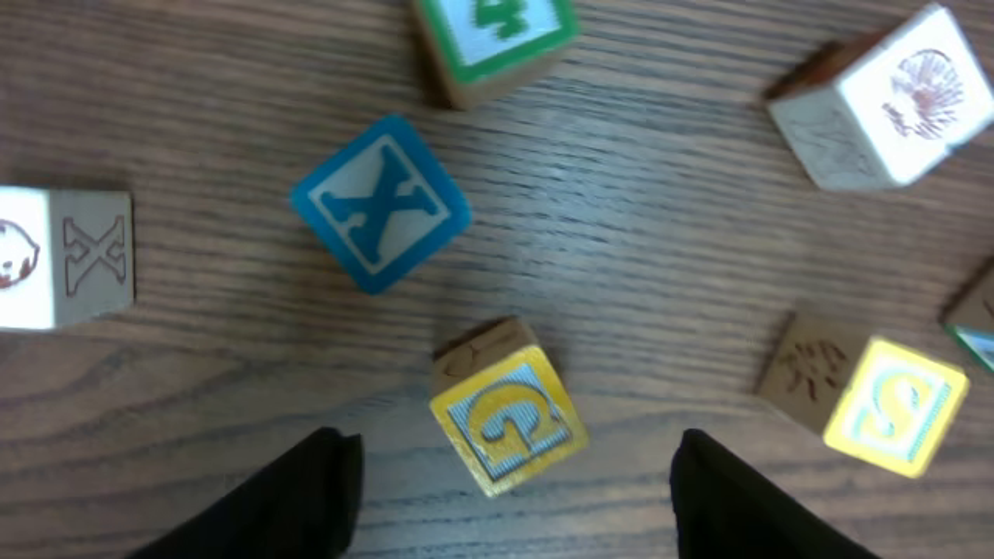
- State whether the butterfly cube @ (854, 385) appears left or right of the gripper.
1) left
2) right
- 2)
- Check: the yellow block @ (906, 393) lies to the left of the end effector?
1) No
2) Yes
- 1)
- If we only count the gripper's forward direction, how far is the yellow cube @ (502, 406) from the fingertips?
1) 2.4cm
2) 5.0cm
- 1)
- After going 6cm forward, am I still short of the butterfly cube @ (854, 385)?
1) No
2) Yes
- 1)
